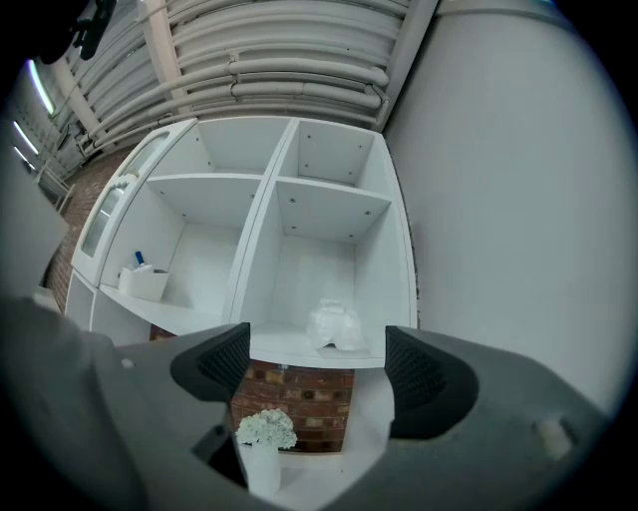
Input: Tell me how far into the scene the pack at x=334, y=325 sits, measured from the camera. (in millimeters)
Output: 193 mm
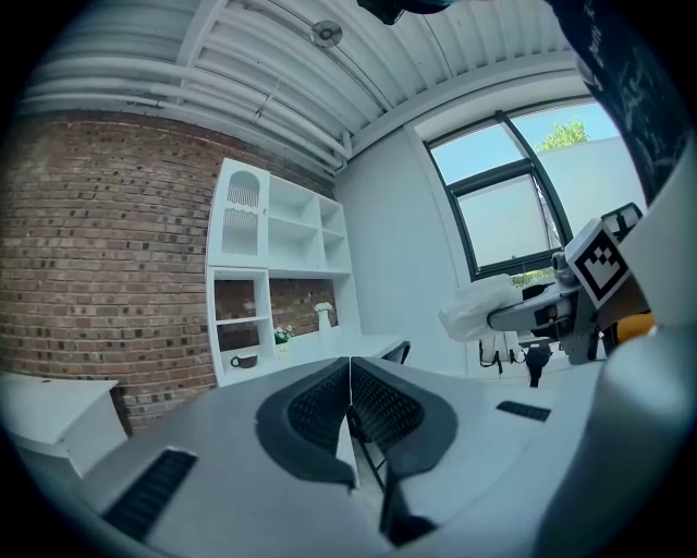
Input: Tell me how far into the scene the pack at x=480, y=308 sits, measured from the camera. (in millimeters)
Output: 181 mm
